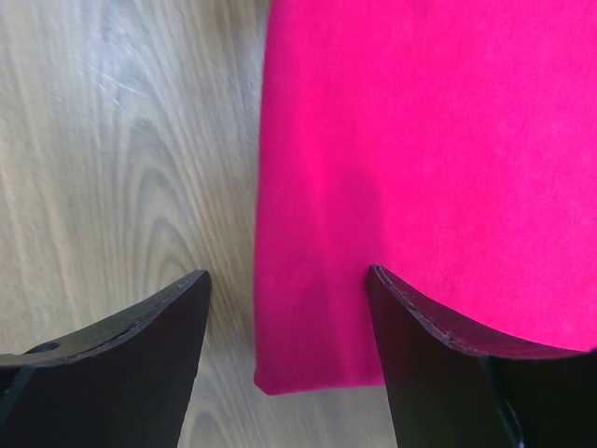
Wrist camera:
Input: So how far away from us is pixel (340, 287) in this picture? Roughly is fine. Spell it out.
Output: One hundred fifty-one millimetres
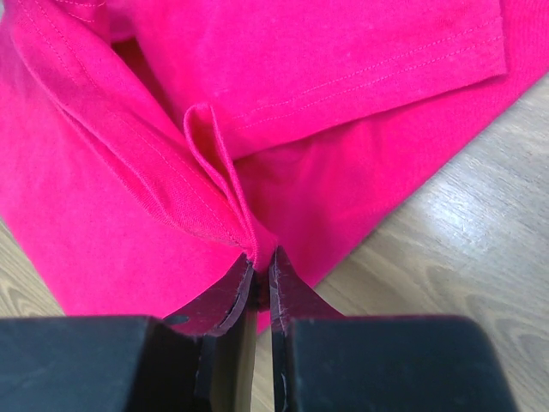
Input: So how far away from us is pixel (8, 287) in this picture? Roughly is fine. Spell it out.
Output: Two hundred seventy-two millimetres
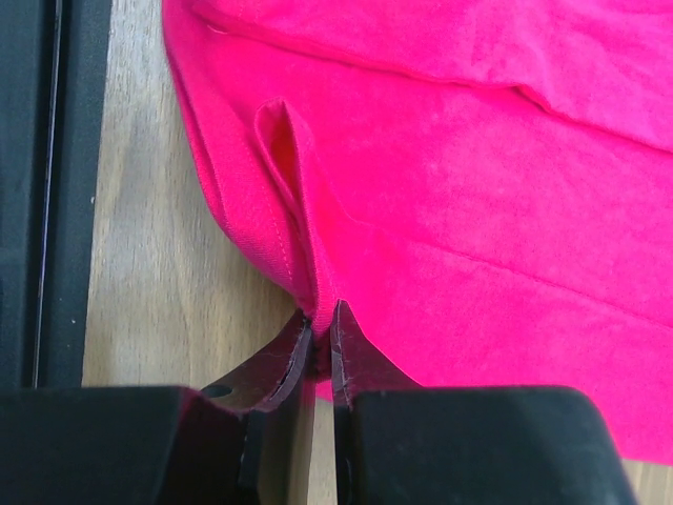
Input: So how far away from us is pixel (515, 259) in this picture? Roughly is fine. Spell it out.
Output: Two hundred twenty millimetres
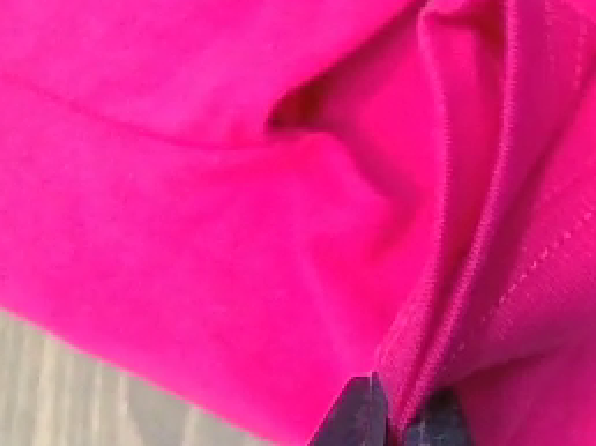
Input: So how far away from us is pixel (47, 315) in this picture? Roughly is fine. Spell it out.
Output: Three hundred eleven millimetres
